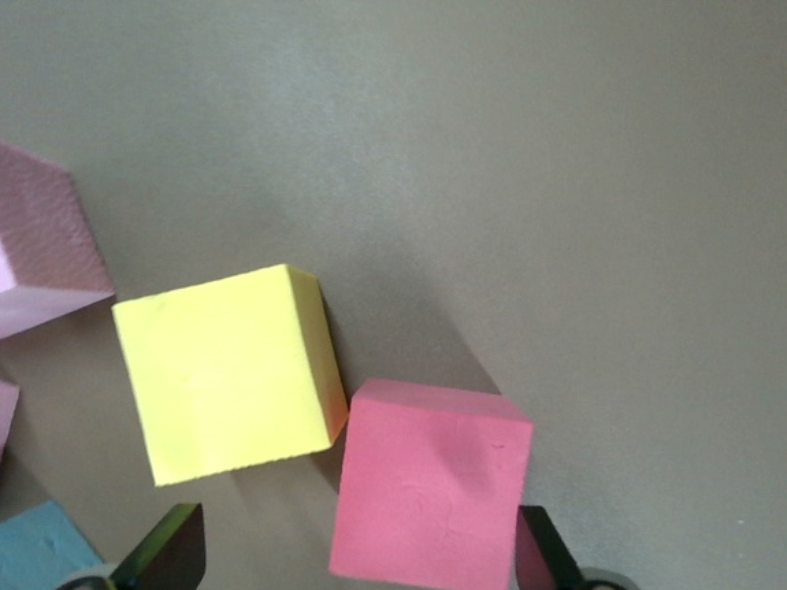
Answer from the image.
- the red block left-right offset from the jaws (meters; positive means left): -0.022
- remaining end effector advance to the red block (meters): 0.009
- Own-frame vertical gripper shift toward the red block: up
